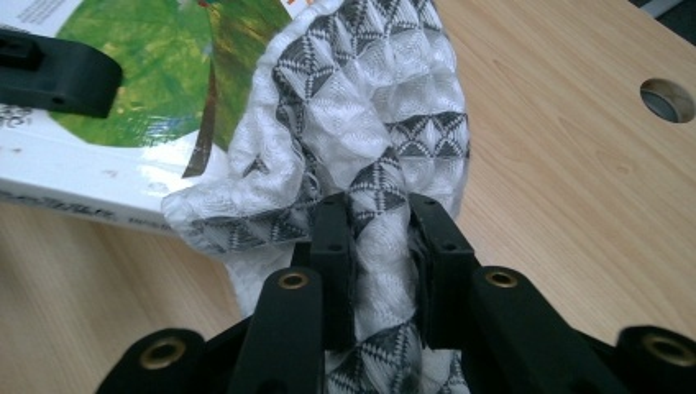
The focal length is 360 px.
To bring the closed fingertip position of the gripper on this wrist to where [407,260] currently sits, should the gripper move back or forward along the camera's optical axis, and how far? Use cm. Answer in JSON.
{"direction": "back", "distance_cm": 2.8}

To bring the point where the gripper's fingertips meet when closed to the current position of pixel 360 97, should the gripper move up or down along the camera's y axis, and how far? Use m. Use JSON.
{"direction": "up", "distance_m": 0.033}

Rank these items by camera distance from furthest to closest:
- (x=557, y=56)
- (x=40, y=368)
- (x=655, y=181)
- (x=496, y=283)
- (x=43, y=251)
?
(x=557, y=56)
(x=655, y=181)
(x=43, y=251)
(x=40, y=368)
(x=496, y=283)

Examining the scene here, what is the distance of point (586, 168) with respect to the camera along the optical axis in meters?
0.279

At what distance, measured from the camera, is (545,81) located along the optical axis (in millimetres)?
311

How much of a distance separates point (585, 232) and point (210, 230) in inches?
10.47

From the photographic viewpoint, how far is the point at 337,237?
0.077 meters

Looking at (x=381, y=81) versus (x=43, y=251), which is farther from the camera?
(x=43, y=251)

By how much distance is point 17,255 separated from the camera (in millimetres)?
216

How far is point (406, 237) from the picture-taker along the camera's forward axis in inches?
3.44

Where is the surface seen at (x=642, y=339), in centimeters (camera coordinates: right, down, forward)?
(4.5, 2.2, 5.4)

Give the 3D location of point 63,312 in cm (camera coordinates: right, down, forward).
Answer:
(-16.5, 6.8, 20.6)

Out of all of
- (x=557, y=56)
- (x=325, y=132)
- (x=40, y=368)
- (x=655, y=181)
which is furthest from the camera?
(x=557, y=56)

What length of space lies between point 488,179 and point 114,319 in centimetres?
26.3

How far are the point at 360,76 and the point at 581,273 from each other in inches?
9.17

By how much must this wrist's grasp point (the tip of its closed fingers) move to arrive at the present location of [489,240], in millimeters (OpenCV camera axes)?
(91, 24, 136)

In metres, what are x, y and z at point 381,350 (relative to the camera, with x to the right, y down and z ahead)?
(0.007, 0.033, 0.075)

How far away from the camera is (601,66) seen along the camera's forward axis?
0.325 meters

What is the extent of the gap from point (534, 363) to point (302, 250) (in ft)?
0.179

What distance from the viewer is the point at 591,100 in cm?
30.7

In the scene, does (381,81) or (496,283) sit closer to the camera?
(496,283)

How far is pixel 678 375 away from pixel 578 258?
234mm

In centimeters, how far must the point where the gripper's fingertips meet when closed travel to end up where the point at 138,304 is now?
17.6

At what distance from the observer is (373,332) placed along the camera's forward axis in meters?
0.077

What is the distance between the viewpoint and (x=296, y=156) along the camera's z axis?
0.093 m

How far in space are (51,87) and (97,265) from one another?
0.136 m

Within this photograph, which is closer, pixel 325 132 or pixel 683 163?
pixel 325 132
